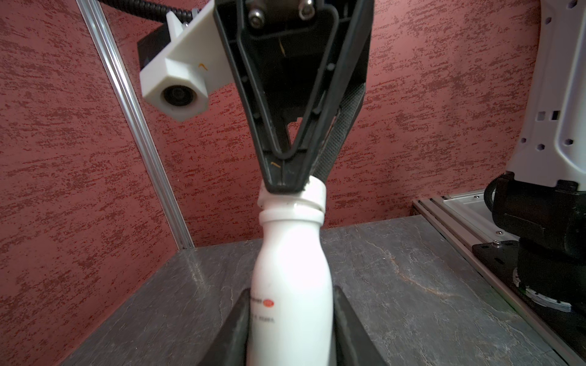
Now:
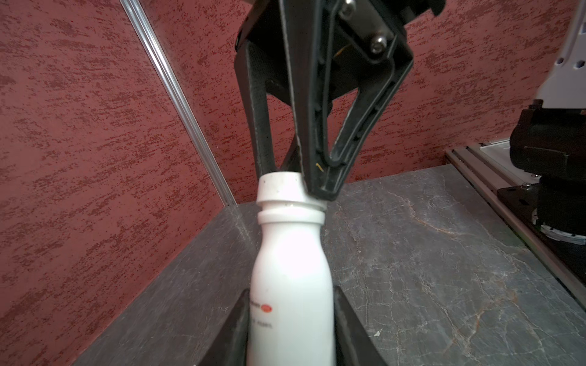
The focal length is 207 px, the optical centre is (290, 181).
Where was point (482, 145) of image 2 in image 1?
[444, 199]
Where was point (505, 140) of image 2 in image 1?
[463, 195]
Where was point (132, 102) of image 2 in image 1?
[75, 120]
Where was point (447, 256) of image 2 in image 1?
[443, 323]
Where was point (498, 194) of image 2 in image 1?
[473, 251]
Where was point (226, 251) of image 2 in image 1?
[178, 314]
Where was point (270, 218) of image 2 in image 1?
moved
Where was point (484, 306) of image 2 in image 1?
out of view
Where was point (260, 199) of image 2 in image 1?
moved
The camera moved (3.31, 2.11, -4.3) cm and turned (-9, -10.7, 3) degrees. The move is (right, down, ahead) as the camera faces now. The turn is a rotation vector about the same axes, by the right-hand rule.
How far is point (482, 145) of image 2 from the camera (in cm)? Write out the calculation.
Same point in image 1: (444, 199)
Lens distortion: small
Corrected for the turn = (444, 199) rotated by (9, 10.7, -3) degrees = (515, 156)
Parallax in x = 515 − 482 = 33 px
Pixels from centre = 515 − 290 = 225 px
Depth = (focal length × move right − pixels from centre × move ahead) ÷ parallax = (207 × 3.31 − 225 × (-4.3)) ÷ 33 = (685.17 − (-967.5)) ÷ 33 = 1652.67 ÷ 33 = 50.1 cm
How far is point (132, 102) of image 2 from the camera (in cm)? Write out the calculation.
Same point in image 1: (75, 120)
Lens distortion: small
Corrected for the turn = (75, 120) rotated by (9, 10.7, -3) degrees = (132, 105)
Parallax in y = 105 − 102 = 3 px, too small to triangulate
Depth ≈ 56.8 cm
